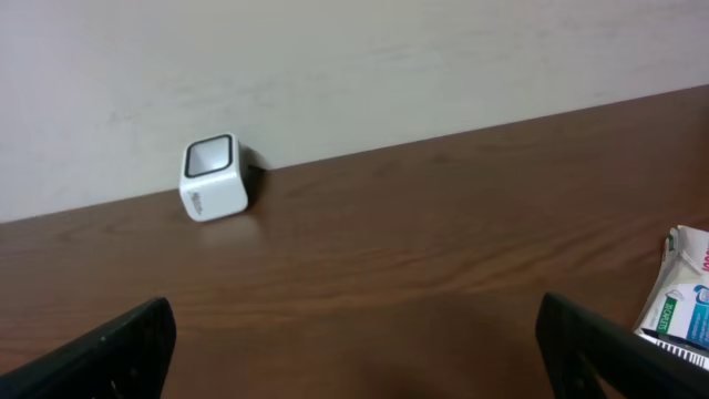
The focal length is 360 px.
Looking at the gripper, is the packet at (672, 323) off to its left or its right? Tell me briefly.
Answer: Easy: right.
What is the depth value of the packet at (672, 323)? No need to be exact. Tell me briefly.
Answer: Depth: 23 cm.
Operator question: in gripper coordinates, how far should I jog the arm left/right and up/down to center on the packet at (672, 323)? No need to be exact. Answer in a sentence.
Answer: You'd move 20 cm right and 10 cm down.
